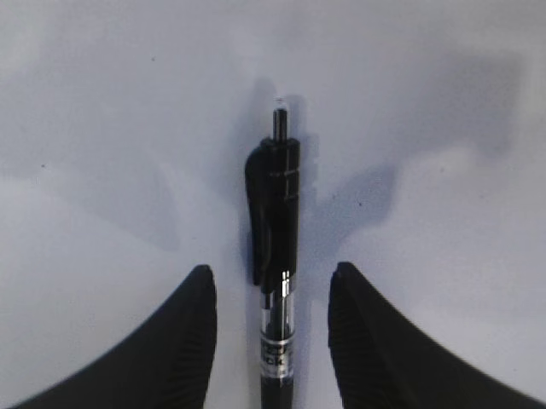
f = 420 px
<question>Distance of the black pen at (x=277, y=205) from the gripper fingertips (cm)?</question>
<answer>2.1</answer>
